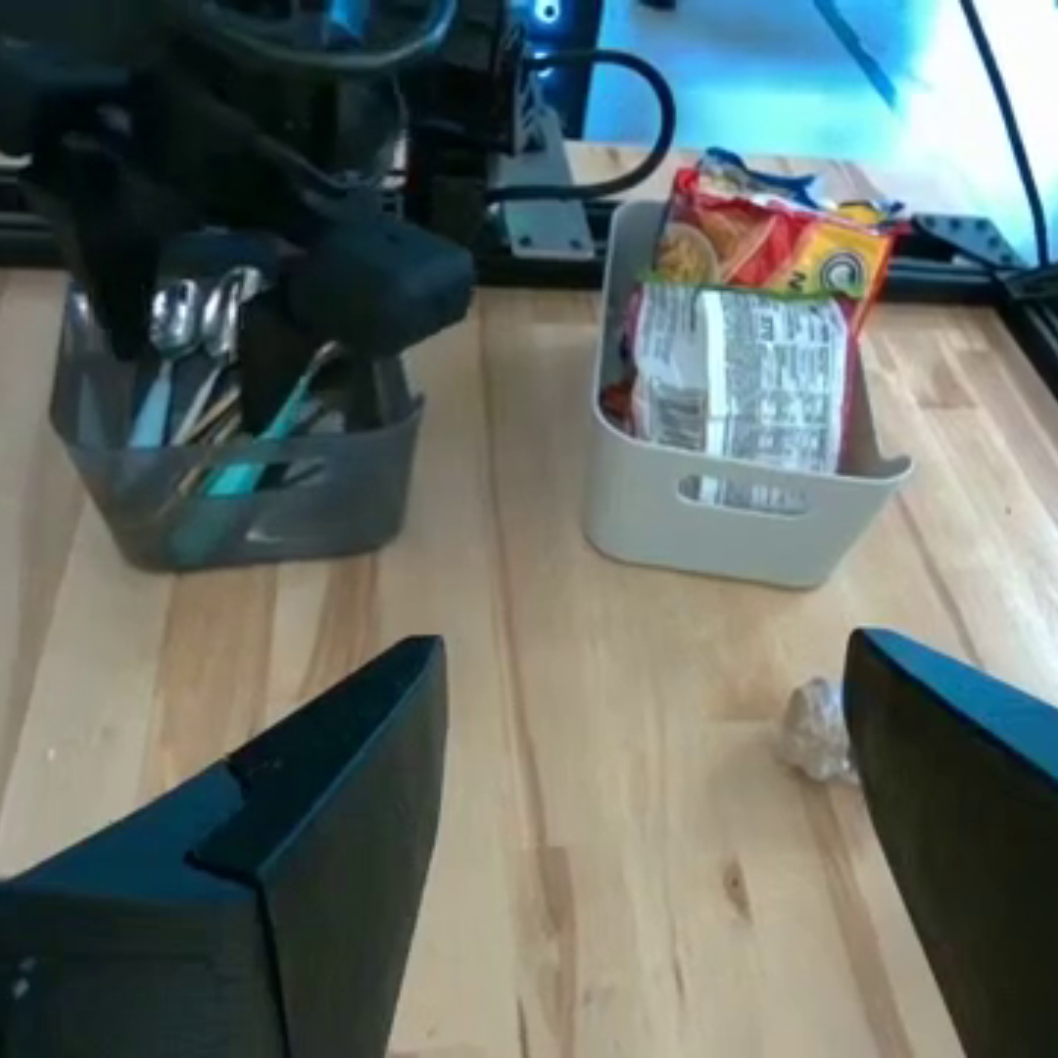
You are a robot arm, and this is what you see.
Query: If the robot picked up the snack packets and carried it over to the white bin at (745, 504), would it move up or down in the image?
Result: Down.
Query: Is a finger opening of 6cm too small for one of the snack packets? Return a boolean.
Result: True
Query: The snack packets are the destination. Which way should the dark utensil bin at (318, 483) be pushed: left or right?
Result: Right.
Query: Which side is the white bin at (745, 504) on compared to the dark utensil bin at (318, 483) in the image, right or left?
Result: Right.
